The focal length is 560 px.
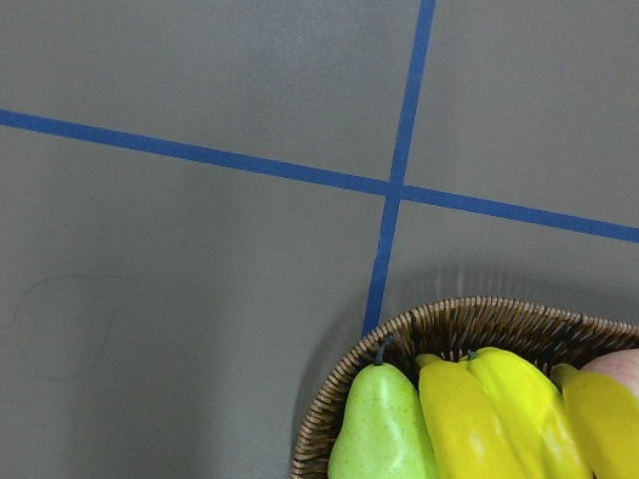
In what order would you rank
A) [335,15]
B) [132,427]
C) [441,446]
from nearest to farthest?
1. [441,446]
2. [132,427]
3. [335,15]

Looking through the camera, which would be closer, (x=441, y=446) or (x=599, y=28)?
(x=441, y=446)

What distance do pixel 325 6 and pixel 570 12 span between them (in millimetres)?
169

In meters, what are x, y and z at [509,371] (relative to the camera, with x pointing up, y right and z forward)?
(-0.074, 0.106, 0.315)

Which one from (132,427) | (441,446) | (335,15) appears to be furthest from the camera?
(335,15)

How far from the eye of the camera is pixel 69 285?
35.4 centimetres

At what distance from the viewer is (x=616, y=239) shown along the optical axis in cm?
38.9

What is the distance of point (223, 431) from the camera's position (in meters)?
0.358

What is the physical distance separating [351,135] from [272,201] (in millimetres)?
69

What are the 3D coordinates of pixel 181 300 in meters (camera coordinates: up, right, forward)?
(-0.040, -0.090, 0.360)

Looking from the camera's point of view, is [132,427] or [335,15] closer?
[132,427]

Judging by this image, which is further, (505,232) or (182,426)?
(505,232)

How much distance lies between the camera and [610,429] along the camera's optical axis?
10.65 inches

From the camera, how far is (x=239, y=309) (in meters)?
0.363

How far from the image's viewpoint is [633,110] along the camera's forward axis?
39.5 centimetres

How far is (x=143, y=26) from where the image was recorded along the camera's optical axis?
368 millimetres

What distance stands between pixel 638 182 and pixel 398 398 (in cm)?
23.0

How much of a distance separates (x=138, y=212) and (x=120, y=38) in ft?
0.381

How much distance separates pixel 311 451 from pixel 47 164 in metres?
0.246

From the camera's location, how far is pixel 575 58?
0.394 metres

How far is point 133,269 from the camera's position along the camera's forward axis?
1.177 ft

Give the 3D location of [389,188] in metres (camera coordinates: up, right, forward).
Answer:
(0.034, 0.047, 0.377)

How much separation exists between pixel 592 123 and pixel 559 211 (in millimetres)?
65
